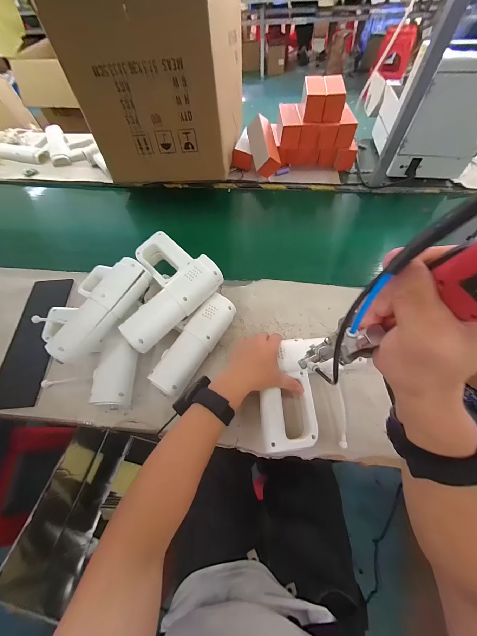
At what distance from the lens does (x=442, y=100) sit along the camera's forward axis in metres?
0.884

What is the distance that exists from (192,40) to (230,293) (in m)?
0.702

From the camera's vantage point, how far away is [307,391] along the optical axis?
1.331 ft

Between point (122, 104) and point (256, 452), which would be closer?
point (256, 452)

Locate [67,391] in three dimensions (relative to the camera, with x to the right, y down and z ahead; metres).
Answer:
(-0.314, 0.135, 0.439)

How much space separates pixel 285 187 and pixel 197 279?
554 millimetres

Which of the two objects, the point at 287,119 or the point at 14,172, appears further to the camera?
the point at 14,172

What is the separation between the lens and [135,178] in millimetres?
769

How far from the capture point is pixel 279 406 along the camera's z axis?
0.398 meters

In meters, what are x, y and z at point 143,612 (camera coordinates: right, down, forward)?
(-0.087, 0.269, 0.219)

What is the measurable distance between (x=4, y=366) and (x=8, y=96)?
2250 millimetres

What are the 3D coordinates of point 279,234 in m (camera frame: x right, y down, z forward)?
(0.153, -0.310, 0.884)

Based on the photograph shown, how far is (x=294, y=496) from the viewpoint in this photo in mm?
515

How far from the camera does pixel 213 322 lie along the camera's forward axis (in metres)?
0.462

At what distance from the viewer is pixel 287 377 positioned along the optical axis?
40.7 cm

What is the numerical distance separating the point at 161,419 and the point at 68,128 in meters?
2.102

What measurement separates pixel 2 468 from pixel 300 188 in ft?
3.910

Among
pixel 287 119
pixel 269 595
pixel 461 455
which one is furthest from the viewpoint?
pixel 287 119

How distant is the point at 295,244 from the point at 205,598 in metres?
0.915

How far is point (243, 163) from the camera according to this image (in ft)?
2.675

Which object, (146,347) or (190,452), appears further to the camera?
(146,347)

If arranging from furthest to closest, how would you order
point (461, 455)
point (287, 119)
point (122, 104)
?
point (287, 119)
point (122, 104)
point (461, 455)

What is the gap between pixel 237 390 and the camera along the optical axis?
371mm
